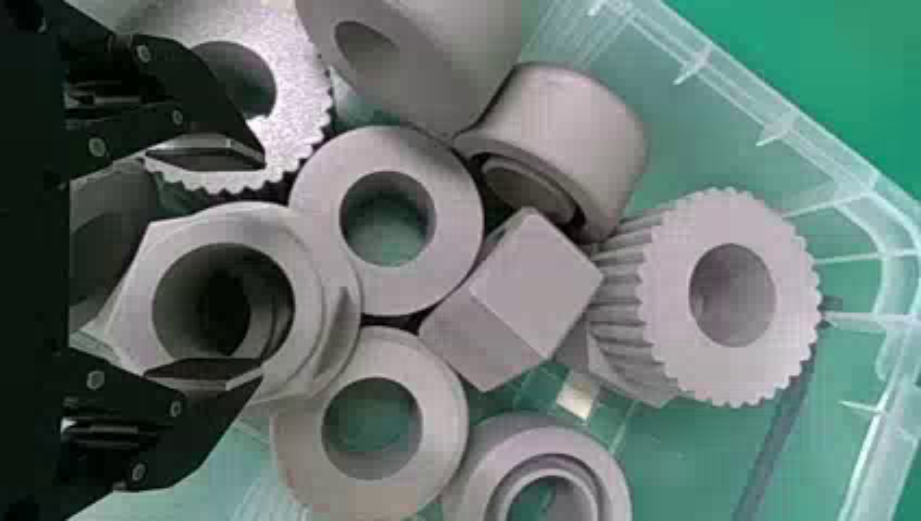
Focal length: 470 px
Q1. How wide is the faceted block, for grasping purposes in inches? Just the number.
A1. 2.0

Q2. Longest side of the faceted block — how long in inches? Just the number.
A2. 3.3

Q3. distance from camera to the toothed cylinder in inches? Just the number.
A3. 9.1

Q4. How far is it from the faceted block near (544,278) over to the toothed cylinder near (791,294) in inches? Just the number.
A4. 5.0

